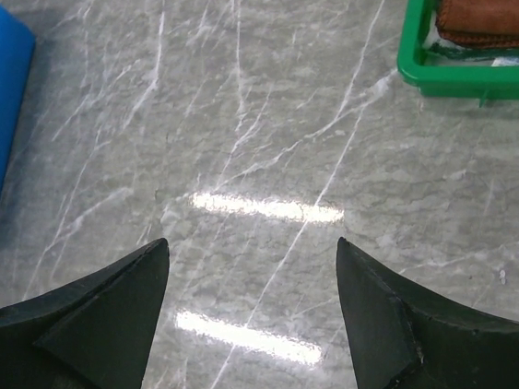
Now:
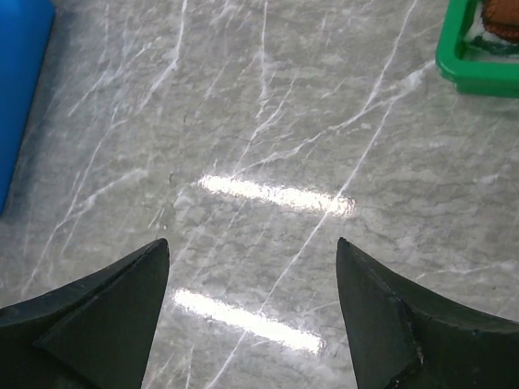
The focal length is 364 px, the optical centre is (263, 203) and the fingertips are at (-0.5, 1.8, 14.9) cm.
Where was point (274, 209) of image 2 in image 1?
[258, 218]
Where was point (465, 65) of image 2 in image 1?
[425, 70]
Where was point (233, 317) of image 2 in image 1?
[225, 326]
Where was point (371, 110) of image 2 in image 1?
[343, 117]
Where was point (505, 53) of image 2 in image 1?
[461, 57]
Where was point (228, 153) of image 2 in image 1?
[210, 166]
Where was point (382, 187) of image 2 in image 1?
[359, 189]
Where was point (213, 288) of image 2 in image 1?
[203, 300]
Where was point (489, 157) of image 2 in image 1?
[455, 154]
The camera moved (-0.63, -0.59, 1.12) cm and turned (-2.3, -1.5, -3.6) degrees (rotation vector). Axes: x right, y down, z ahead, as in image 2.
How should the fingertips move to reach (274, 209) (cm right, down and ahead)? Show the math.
Match in image 1: (258, 218)
Lens distortion: small
Without the rotation = (258, 218) rotated by (2.3, 1.5, 3.6) degrees = (267, 203)
Parallax in x = 267 - 274 = -7 px, too small to triangulate
Depth ≈ 34.6 cm
Right of the camera = (x - centre x) · depth / focal length = (274 - 263) · 34.6 / 364 = 1.0 cm
Down from the camera = (y - centre y) · depth / focal length = (209 - 203) · 34.6 / 364 = 0.6 cm
Offset = (right, down, depth) - fingertips = (1.0, 0.6, 34.6) - (-0.5, 1.8, 14.9) = (1.5, -1.2, 19.7) cm
Would the fingertips close on that exact spot? no
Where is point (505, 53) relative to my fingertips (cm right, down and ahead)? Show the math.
Match in image 1: (461, 57)
Lens distortion: small
Without the rotation = (461, 57) rotated by (2.3, 1.5, 3.6) degrees = (487, 51)
Parallax in x = 487 - 505 = -18 px
Pixels from centre = 487 - 263 = 224 px
Depth = (focal length · move right - pixels from centre · move ahead) / parallax = (364 · (-0.63) - 224 · 1.12) / (-18) = (-229.32 - 250.88) / (-18) = -480.2 / (-18) = 26.7 cm
Right of the camera ≈ 18.1 cm
Down from the camera ≈ -11.2 cm
Offset = (right, down, depth) - fingertips = (18.1, -11.2, 26.7) - (-0.5, 1.8, 14.9) = (18.6, -13.0, 11.8) cm
Would the fingertips close on that exact spot? no
